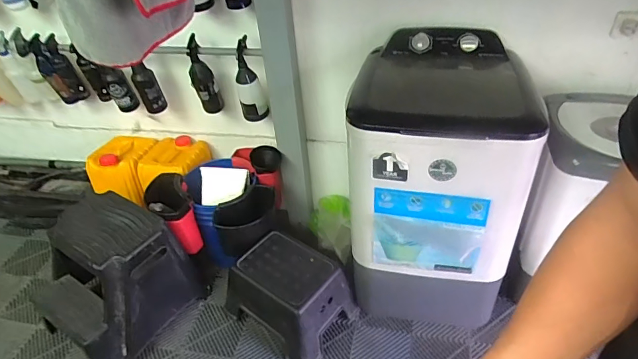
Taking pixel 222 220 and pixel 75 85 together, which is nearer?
pixel 222 220

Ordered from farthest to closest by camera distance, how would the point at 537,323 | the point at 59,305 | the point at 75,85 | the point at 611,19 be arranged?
the point at 75,85
the point at 59,305
the point at 611,19
the point at 537,323

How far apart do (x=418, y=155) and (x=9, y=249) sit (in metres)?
1.852

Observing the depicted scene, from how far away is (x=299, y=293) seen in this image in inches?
51.68

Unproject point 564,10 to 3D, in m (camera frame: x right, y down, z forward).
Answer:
(0.704, -0.482, 1.157)

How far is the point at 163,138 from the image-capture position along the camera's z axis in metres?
1.823

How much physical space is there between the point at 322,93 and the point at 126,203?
0.831 m

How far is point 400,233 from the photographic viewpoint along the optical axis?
117.8 cm

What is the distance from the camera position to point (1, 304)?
1.659 meters

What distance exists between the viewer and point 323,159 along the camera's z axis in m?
1.684

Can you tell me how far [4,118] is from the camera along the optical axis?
6.359ft

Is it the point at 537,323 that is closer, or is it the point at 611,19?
the point at 537,323

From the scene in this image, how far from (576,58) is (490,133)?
0.540 metres

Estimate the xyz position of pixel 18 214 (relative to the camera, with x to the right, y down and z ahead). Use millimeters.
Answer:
(-1369, 157, 1964)

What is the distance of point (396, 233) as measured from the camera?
1.183m

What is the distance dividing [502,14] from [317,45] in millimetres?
598

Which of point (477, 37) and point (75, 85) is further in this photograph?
point (75, 85)

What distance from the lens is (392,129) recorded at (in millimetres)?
991

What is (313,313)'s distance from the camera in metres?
1.298

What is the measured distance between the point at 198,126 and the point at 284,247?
64.7cm

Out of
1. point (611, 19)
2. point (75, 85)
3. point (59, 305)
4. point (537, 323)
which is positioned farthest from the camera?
point (75, 85)

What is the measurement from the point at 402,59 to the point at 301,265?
0.729 m

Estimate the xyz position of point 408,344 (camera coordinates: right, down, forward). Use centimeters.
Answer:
(29.7, 54.5, 139.8)
